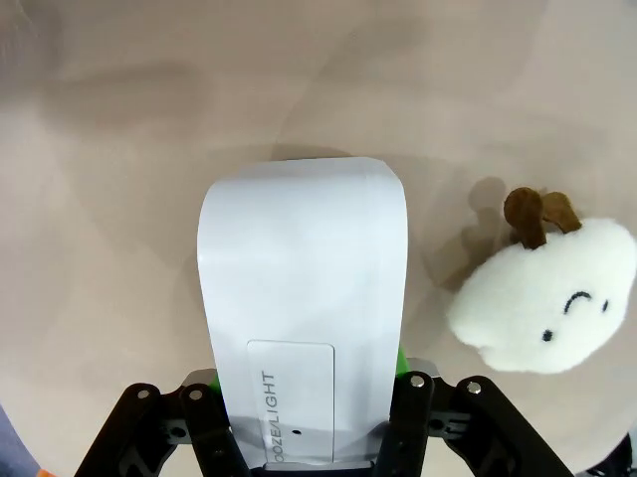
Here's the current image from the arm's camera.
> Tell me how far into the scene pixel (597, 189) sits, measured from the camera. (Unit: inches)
Approx. 6 in.
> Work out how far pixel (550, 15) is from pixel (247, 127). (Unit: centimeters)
Approx. 15 cm.
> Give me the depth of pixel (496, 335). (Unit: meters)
Approx. 0.13 m.
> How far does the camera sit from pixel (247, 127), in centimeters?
Approx. 13 cm.
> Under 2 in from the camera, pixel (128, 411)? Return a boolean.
False
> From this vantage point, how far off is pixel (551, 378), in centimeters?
Approx. 19 cm.
